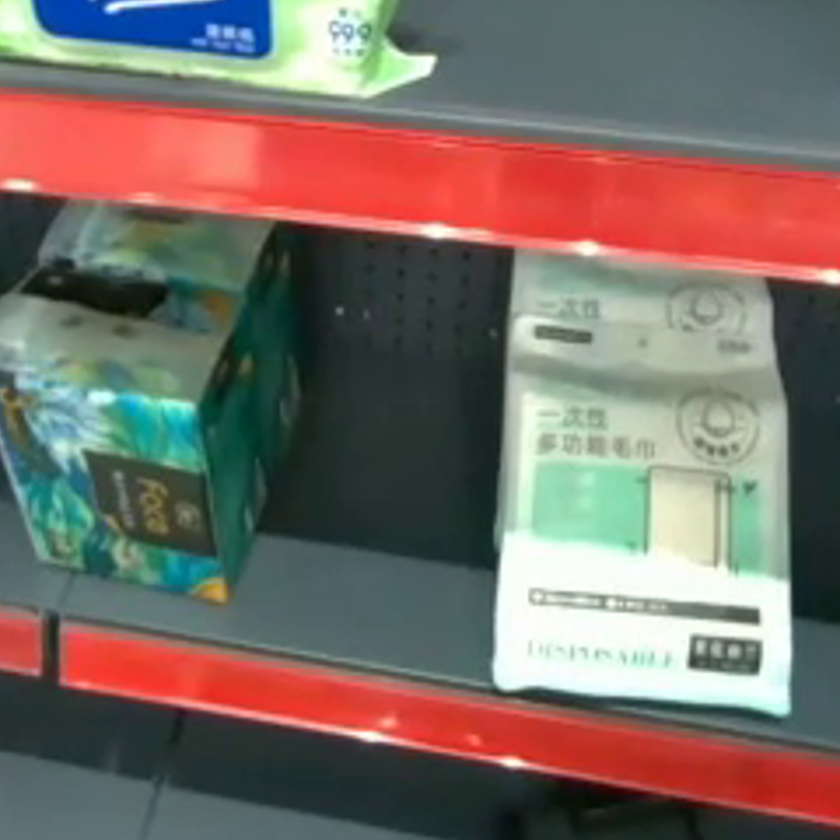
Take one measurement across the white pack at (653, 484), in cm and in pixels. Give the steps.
Real size ~ 16.6 cm
Opposite edges: (505, 478), (785, 490)
Apparent size = sqrt((785 - 505)**2 + (490 - 478)**2) = 280 px
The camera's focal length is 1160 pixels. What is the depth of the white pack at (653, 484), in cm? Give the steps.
Distance from the camera = focal length * real size / apparent size = 1160 * 16.6 / 280 = 68.8 cm
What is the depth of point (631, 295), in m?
0.740
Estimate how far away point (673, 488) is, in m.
0.683
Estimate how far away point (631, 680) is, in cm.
65.2
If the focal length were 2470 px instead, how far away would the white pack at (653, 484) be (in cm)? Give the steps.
Distance from the camera = focal length * real size / apparent size = 2470 * 16.6 / 280 = 146.4 cm
